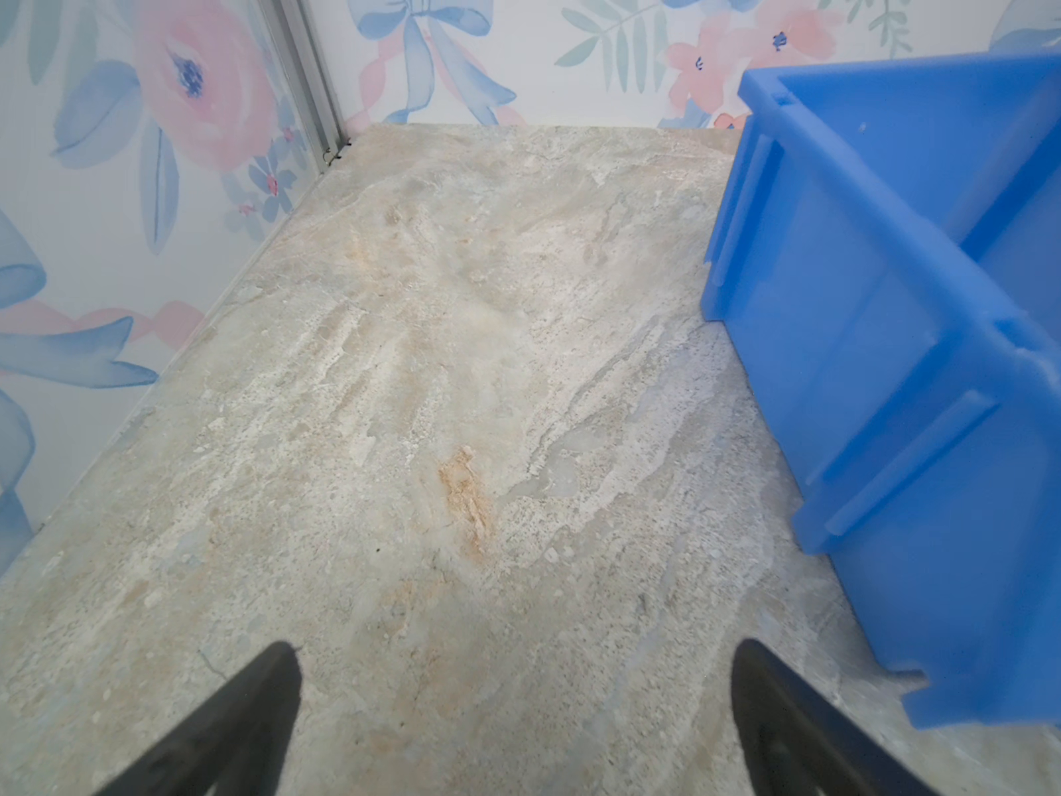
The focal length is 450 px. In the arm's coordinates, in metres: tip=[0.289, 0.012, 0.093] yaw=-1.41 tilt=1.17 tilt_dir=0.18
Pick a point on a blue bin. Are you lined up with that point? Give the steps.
Blue bin: pixel (934, 294)
Where the gripper would land if lowered straight down: (530, 716)
Error right in the picture ≈ 0.116 m
Error up in the picture ≈ 0.075 m
Picture right, in the arm's axes = (cos(yaw), sin(yaw)) = (cos(-1.41), sin(-1.41)) = (0.160, -0.987)
Picture up, in the arm's axes = (-sin(yaw), cos(yaw)) = (0.987, 0.160)
Move = error right · picture right + error up · picture up = 0.116 · (0.160, -0.987) + 0.075 · (0.987, 0.160) = (0.093, -0.102) m
New position = tip + move = (0.289, 0.012) + (0.093, -0.102) = (0.382, -0.090) m
Length of the move = √(0.093² + (-0.102)²) = 0.138 m
Lined up (within 0.02 m)? 0.138 ≥ 0.02, so no
